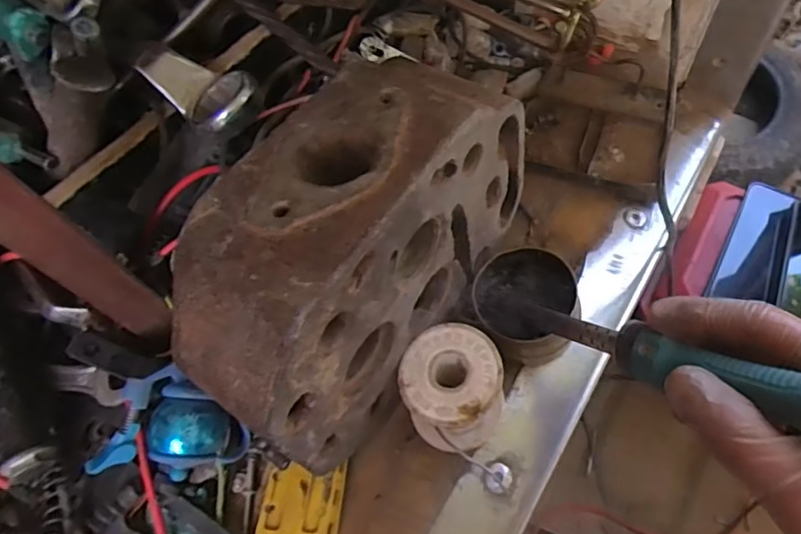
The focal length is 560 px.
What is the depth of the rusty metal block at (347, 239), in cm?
29.3
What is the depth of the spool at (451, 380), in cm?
31.3
